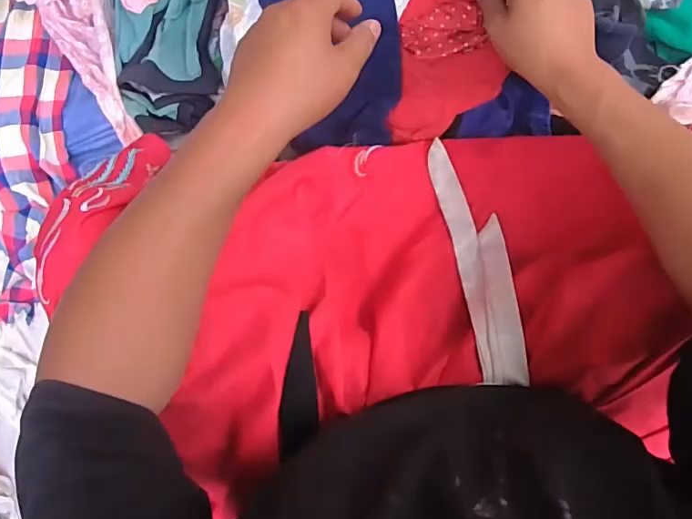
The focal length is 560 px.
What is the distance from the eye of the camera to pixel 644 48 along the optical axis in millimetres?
634

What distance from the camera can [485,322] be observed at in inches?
19.63

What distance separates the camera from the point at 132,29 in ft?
2.45

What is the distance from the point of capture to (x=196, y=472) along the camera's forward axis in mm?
431

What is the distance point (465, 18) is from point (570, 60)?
21.2 cm

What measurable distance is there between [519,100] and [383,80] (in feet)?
0.53

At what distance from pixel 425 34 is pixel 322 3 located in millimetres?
249

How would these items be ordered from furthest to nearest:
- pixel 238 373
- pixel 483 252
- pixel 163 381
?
pixel 483 252
pixel 238 373
pixel 163 381

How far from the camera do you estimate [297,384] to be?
450 millimetres

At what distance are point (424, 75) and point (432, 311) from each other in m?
0.26

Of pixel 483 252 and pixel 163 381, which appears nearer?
pixel 163 381

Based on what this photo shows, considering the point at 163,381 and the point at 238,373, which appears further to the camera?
the point at 238,373

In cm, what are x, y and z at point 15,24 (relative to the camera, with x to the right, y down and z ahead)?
(-61.7, -39.5, 82.1)

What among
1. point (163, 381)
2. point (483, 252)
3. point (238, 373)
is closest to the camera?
point (163, 381)

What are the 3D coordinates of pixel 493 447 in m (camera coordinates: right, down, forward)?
(0.094, 0.127, 0.348)

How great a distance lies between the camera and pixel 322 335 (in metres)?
0.46

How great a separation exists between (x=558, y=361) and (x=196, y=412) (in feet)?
0.99

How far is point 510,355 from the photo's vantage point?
0.47m

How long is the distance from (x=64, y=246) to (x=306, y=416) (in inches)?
9.19

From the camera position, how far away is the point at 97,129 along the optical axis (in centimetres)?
84.7

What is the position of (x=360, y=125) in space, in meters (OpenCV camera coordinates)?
(0.016, -0.150, 0.616)

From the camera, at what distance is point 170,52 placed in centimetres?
73.5
